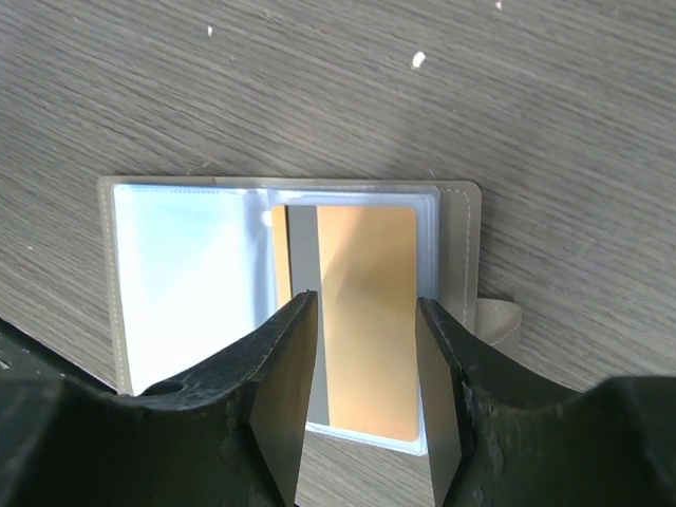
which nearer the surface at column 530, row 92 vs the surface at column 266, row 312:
The surface at column 530, row 92.
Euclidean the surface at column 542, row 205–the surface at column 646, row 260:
1.4 inches.
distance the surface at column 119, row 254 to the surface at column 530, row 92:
6.7 inches.
